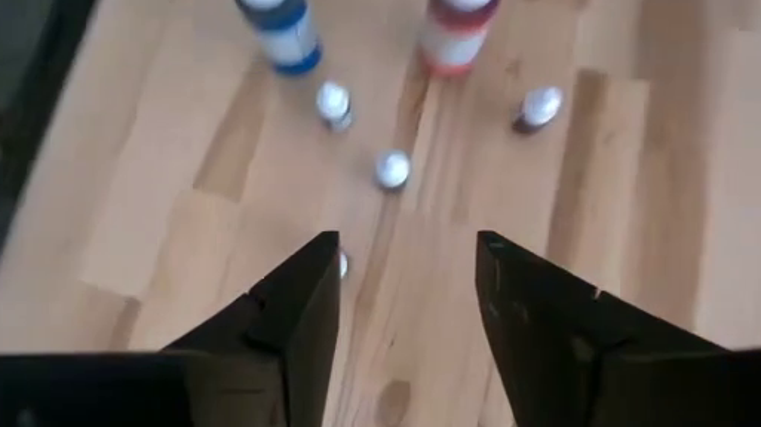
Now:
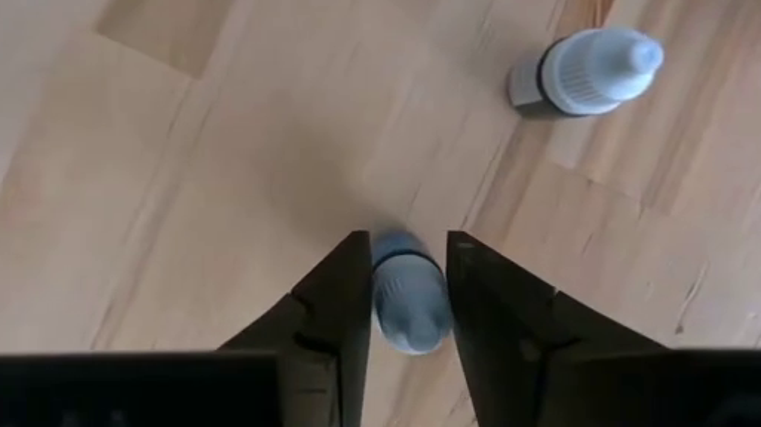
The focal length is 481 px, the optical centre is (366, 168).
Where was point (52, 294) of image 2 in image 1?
[180, 313]
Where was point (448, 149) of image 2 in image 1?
[353, 214]
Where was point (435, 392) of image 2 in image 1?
[368, 334]
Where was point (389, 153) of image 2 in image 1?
[327, 220]
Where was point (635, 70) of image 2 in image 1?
[392, 168]
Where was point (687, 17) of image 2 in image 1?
[451, 137]
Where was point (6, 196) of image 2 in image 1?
[157, 269]
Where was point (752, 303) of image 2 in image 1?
hidden
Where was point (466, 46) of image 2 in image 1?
[354, 167]
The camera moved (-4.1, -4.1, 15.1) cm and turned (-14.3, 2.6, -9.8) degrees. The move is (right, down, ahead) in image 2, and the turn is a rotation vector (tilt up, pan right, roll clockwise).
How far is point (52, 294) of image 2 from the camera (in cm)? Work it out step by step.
In image 1: (180, 313)
Lens distortion: small
With the camera's turn undone = (180, 313) rotated by (14.3, -2.6, 9.8) degrees = (150, 156)
Disparity in y = 156 - 294 = -138 px
Pixels from centre = 156 - 168 = -12 px
Depth = (focal length × move down - pixels from centre × move ahead) / disparity = (481 × (-4.1) - (-12) × 15.1) / (-138) = (-1972.1 - (-181.2)) / (-138) = -1790.9 / (-138) = 13.0 cm
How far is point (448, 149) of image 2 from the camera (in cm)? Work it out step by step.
In image 1: (353, 214)
Lens distortion: small
With the camera's turn undone = (353, 214) rotated by (14.3, -2.6, 9.8) degrees = (334, 89)
Disparity in x = 334 - 448 = -114 px
Pixels from centre = 334 - 366 = -32 px
Depth = (focal length × move right - pixels from centre × move ahead) / disparity = (481 × (-4.1) - (-32) × 15.1) / (-114) = (-1972.1 - (-483.2)) / (-114) = -1488.9 / (-114) = 13.1 cm
